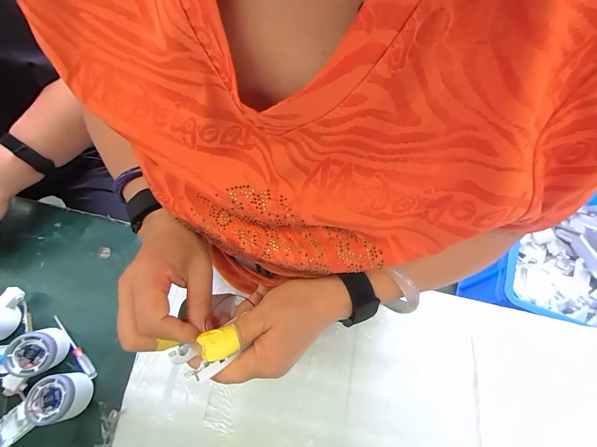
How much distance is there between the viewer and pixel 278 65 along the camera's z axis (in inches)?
6.32

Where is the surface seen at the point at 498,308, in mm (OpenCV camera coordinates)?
(318, 134, 461)

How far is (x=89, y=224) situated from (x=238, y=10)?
527 millimetres

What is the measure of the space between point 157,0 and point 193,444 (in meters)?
0.49

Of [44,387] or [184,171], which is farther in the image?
[44,387]

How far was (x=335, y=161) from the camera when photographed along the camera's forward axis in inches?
7.18

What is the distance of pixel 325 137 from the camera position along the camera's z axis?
0.532 feet

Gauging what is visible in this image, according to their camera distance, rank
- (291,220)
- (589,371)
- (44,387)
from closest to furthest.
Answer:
(291,220)
(44,387)
(589,371)

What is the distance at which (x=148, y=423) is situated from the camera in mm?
402

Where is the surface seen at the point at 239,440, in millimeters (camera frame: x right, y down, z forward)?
(-80, 296, 396)

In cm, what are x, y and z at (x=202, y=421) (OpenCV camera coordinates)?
(-13.4, 27.6, 40.5)

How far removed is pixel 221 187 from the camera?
20.3 centimetres

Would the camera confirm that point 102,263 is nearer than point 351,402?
No

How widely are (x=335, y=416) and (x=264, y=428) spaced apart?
0.10m

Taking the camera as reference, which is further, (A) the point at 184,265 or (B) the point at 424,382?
(B) the point at 424,382

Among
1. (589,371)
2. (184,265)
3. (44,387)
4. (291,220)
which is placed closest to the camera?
(291,220)

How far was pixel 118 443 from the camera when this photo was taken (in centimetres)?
39.5

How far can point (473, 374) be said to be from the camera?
1.389 feet

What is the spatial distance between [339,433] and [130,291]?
0.35 m

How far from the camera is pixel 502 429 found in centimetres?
39.6

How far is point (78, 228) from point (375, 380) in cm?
56.6

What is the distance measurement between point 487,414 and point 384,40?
0.49 meters

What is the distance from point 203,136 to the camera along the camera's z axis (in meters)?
0.19
